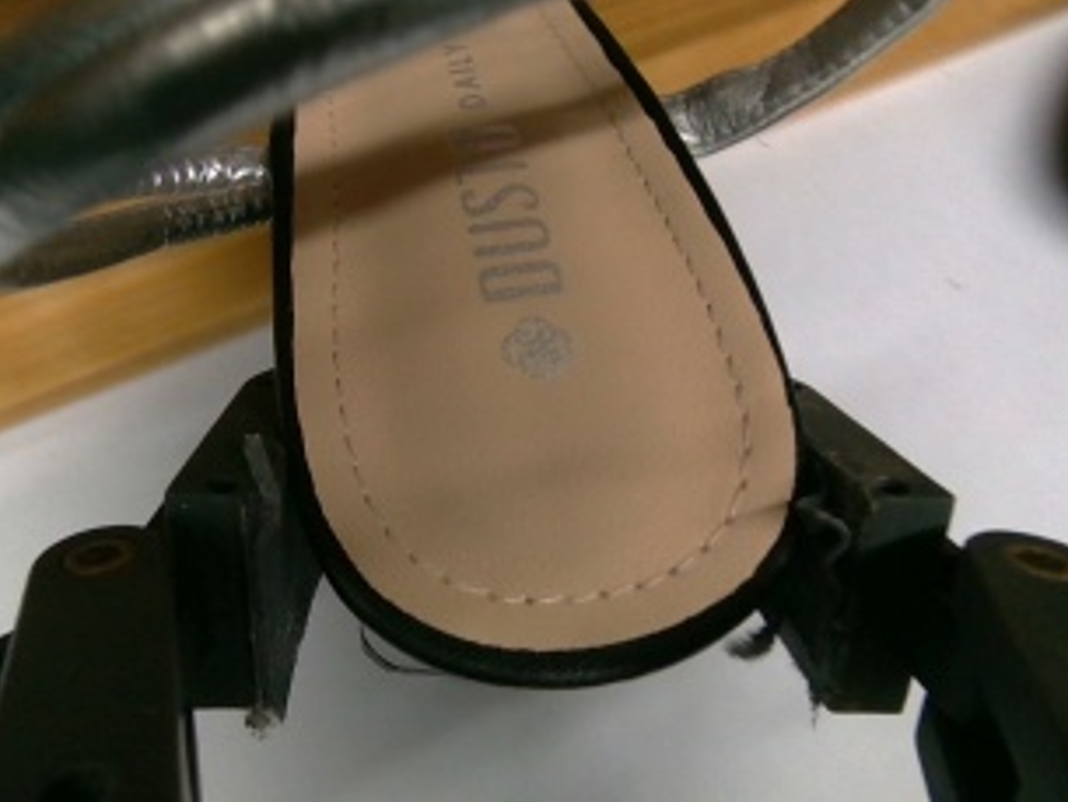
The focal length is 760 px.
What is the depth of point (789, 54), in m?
0.135
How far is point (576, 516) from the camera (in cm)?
7.7
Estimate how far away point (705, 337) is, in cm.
8.6
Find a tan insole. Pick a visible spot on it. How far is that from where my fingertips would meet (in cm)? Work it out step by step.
Where the fingertips would meet: at (527, 425), depth ≈ 11.2 cm
Tan insole: at (537, 376), depth ≈ 8.5 cm
Ahead = object depth − fingertip depth = 8.5 − 11.2 = -2.7 cm
Right of the fingertips ≈ -0.2 cm
Down from the fingertips ≈ -0.7 cm
Total distance = √(ahead² + right² + down²) = √((-2.7)² + (-0.2)² + (-0.7)²) = 2.8 cm
